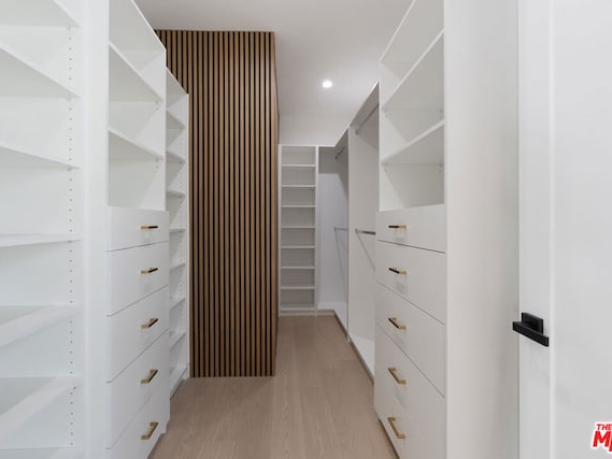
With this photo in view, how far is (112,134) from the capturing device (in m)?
1.47

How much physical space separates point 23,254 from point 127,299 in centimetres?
41

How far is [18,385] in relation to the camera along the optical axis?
3.76 feet

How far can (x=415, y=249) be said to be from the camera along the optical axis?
1503mm

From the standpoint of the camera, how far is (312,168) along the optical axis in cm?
470

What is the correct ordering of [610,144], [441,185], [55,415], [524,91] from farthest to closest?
1. [441,185]
2. [55,415]
3. [524,91]
4. [610,144]

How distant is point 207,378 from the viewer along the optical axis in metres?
2.66

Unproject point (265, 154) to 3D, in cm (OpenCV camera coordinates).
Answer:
(-33, -60, 275)

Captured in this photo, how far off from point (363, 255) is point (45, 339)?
113 inches

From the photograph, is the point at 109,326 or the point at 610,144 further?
the point at 109,326

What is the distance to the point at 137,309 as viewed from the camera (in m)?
1.55

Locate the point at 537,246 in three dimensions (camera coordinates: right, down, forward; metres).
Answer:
(0.54, 0.04, 0.82)

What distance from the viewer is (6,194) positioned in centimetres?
120

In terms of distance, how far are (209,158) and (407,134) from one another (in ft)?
5.02

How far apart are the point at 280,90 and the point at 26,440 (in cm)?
382

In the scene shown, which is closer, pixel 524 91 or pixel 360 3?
pixel 524 91

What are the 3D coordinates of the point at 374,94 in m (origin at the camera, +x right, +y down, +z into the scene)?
(0.53, -1.06, 2.71)

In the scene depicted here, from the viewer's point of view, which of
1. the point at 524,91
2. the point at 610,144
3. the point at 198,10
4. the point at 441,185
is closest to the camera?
the point at 610,144

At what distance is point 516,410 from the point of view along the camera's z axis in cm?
120

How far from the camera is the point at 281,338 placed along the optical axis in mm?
3693

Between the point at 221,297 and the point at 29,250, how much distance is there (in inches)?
63.3

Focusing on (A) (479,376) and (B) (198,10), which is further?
(B) (198,10)

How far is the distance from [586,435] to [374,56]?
329 centimetres
